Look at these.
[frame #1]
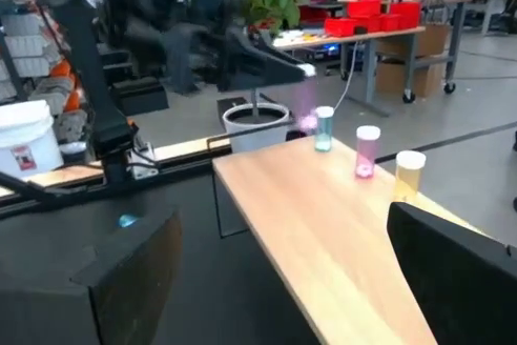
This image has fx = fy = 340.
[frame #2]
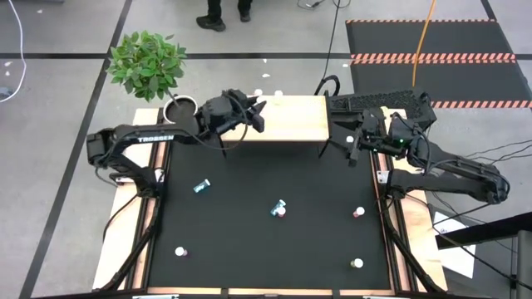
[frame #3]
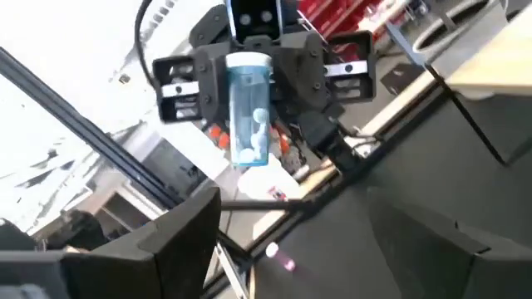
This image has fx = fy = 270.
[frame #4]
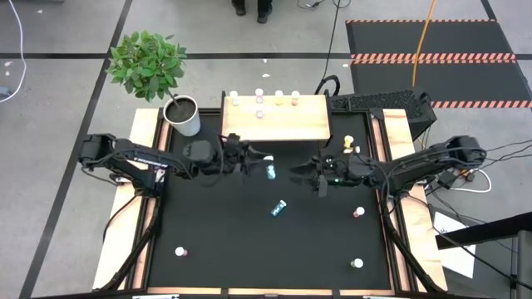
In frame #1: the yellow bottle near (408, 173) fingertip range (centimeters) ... 28
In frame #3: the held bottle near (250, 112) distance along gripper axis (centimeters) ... 5
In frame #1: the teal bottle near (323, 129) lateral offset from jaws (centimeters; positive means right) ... +9
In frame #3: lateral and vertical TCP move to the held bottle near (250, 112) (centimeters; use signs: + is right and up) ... [-2, +2]
